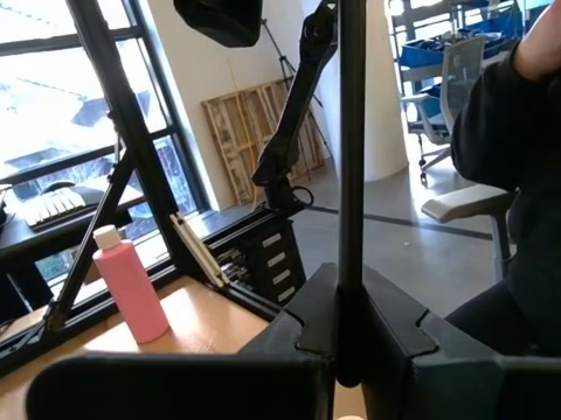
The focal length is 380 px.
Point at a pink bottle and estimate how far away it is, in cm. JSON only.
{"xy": [117, 258], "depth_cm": 46.9}
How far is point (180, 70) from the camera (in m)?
3.23
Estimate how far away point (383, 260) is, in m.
2.19
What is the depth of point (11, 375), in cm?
51.0
